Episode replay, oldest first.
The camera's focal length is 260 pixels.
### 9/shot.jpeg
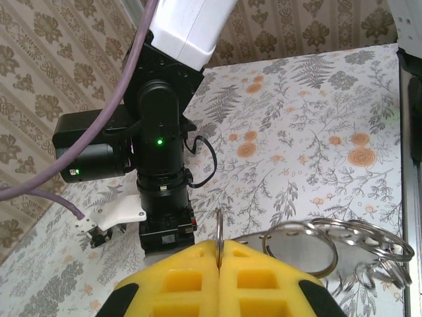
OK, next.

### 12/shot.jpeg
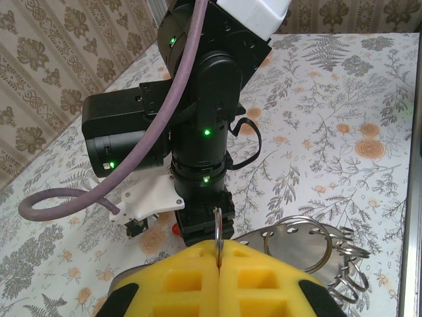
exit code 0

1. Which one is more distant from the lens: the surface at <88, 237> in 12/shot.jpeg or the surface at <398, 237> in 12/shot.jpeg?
The surface at <88, 237> in 12/shot.jpeg.
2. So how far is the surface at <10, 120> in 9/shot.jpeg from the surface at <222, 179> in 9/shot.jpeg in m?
0.506 m.
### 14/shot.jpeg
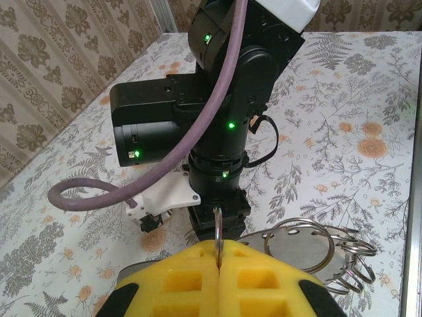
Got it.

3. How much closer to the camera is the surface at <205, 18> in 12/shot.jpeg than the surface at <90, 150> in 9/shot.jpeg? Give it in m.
0.088 m.
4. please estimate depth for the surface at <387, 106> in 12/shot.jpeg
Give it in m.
0.438 m.
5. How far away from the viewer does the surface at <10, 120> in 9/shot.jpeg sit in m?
0.581 m.
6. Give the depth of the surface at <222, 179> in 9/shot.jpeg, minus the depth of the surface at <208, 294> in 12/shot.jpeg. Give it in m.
0.426 m.
